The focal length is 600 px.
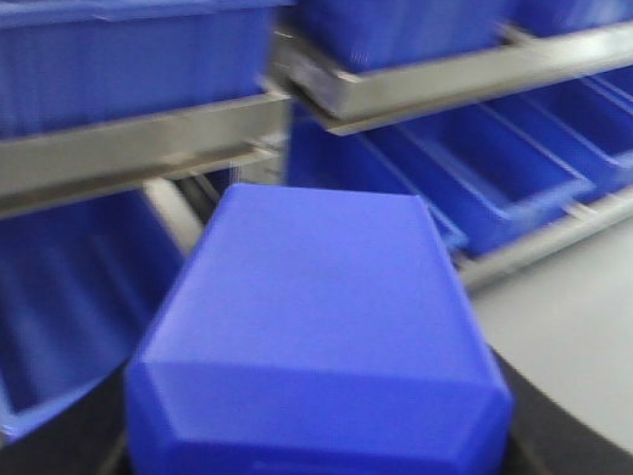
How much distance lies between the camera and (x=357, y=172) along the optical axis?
1.601 metres

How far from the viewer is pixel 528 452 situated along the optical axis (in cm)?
7.8

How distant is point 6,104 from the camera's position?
686 millimetres

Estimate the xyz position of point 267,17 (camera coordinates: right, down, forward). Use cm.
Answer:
(-6.5, -29.7, 80.2)

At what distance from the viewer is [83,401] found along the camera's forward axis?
3.56 inches

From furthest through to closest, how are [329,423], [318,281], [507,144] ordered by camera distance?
[507,144] > [318,281] > [329,423]

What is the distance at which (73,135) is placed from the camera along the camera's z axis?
74.1 cm

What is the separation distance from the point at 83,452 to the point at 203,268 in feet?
0.107

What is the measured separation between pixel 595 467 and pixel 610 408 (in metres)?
1.711

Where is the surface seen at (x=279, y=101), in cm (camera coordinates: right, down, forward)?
(-5.4, -20.2, 88.6)

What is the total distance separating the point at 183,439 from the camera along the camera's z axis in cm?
6.9

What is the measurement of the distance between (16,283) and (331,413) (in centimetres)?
132.4

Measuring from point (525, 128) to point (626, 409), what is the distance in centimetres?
84.2

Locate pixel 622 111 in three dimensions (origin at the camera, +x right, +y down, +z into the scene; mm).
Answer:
(1031, -427, 2027)

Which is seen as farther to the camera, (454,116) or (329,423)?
(454,116)

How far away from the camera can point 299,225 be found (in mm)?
115

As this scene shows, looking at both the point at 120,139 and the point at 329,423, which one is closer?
the point at 329,423

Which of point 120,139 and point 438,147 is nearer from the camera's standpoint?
point 120,139

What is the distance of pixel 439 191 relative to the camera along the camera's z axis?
154.6cm

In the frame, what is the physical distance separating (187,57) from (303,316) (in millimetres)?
730

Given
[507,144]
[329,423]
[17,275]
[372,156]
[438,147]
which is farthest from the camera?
[438,147]

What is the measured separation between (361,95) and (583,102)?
139.8 centimetres

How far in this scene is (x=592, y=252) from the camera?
1.977 metres
